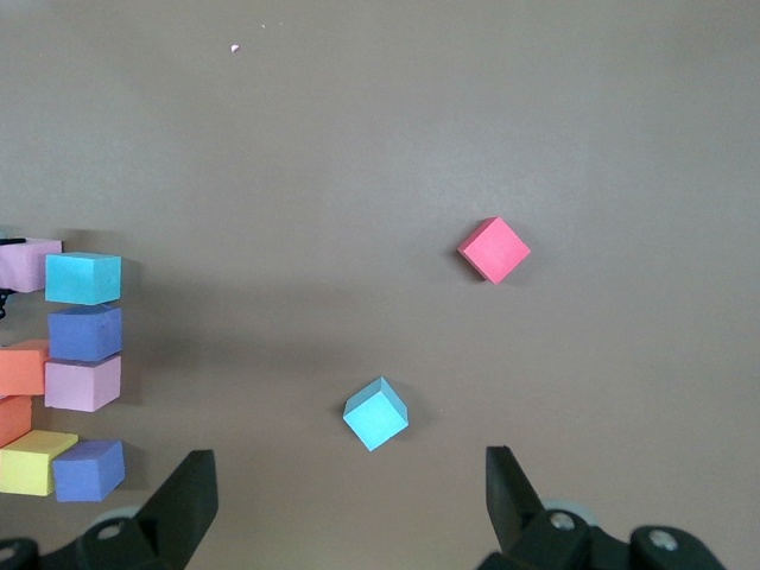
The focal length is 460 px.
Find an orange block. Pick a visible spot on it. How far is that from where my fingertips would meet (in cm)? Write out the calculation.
Where the fingertips would meet: at (352, 454), depth ≈ 16.4 cm
Orange block: at (21, 369), depth ≈ 57.0 cm
Ahead = object depth - fingertip depth = 57.0 - 16.4 = 40.6 cm
Right of the fingertips ≈ -44.1 cm
Down from the fingertips ≈ 4.4 cm
Distance = sqrt(ahead^2 + right^2 + down^2) = sqrt(40.6^2 + (-44.1)^2 + 4.4^2) = 60.1 cm
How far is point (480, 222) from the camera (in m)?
0.61
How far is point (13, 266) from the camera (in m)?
0.56
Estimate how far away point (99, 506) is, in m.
0.67
